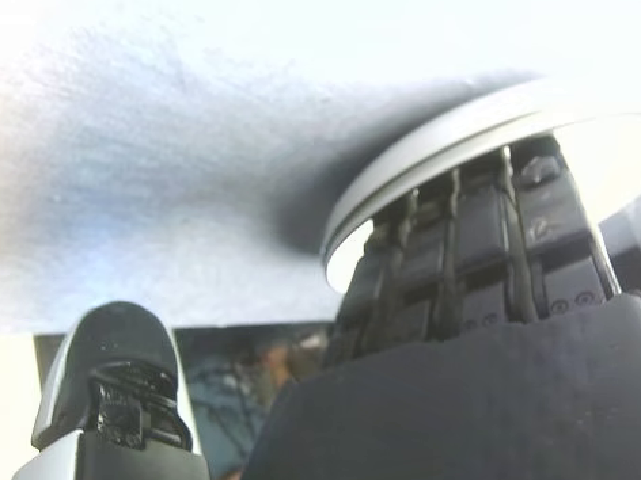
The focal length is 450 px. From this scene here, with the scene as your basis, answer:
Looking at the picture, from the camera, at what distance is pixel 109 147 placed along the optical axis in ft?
0.515

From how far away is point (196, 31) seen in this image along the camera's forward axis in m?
0.126

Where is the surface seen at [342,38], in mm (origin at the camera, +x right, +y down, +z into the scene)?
(7, -61, 142)

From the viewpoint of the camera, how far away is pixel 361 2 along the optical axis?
13.1cm

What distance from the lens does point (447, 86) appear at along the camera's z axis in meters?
0.178

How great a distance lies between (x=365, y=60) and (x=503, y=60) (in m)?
0.061

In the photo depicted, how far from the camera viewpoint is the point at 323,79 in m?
0.156

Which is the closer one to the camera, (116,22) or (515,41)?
(116,22)

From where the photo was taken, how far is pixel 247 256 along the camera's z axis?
0.277 m

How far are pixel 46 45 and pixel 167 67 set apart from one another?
0.091 ft

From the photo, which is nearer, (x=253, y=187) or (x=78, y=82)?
(x=78, y=82)

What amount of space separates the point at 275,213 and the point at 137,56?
11.5cm

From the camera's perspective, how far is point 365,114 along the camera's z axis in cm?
18.1

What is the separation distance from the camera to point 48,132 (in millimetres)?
144

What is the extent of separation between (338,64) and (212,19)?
0.043 metres

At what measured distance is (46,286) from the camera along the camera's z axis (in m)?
0.232

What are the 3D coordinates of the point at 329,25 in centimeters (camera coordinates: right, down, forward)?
(0.3, -6.2, 13.6)

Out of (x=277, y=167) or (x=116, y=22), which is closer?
(x=116, y=22)

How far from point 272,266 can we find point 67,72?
191 mm

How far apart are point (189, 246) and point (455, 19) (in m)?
0.163

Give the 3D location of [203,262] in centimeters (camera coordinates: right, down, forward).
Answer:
(-6.5, 1.3, 26.3)
